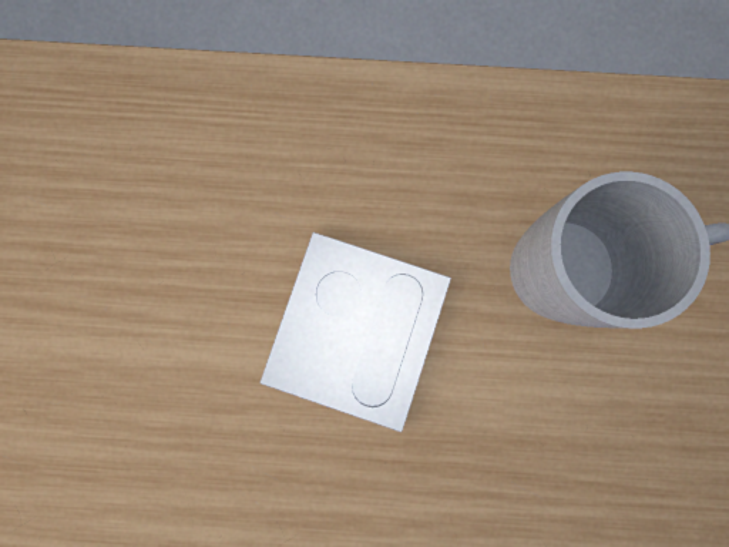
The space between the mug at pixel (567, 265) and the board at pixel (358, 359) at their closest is 3.9 centimeters.
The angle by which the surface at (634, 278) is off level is 86°.
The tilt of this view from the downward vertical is 6°.
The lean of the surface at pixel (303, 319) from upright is 90°.
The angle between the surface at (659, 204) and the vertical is 0°.
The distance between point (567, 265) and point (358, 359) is 14.6 centimeters.
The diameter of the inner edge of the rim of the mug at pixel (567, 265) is 6.7 centimeters.
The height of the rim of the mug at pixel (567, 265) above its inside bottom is 8.0 centimeters.
